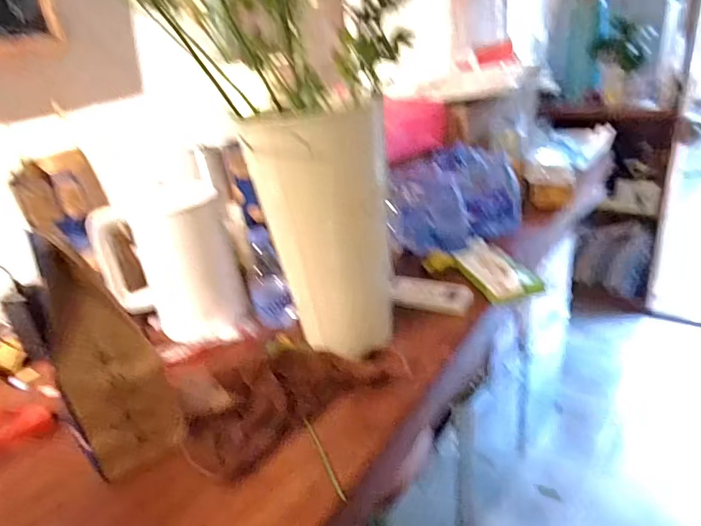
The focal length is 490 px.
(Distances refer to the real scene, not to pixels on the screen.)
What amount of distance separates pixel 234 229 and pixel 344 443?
537mm

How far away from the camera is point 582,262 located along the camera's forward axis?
79.45 inches

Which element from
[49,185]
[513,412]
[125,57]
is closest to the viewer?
[49,185]

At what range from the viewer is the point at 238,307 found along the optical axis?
815 millimetres

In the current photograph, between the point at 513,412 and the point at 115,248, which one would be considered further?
the point at 513,412

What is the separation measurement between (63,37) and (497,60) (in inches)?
47.96

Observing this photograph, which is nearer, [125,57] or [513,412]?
[513,412]

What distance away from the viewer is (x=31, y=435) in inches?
24.16

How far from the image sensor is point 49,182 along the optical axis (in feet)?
2.393

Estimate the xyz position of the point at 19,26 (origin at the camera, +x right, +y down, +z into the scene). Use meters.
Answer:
(-0.898, -0.640, 1.320)

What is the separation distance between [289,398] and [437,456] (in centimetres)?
49.4

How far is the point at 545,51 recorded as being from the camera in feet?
5.954

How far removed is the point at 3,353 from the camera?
0.788 metres

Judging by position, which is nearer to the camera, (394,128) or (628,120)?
(394,128)

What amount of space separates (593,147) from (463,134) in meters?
0.620

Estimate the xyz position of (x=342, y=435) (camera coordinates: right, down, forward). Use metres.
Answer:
(-0.010, 0.200, 0.564)

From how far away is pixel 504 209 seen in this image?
99.5 centimetres

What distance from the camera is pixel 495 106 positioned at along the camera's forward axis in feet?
3.691

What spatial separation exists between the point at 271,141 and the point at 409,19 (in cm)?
98.6

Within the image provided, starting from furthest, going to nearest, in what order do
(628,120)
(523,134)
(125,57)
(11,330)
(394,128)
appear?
(628,120) → (125,57) → (523,134) → (394,128) → (11,330)

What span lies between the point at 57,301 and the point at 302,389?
293 mm

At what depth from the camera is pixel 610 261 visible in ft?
6.445

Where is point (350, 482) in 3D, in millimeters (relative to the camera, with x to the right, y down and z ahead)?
(0, 229, 507)
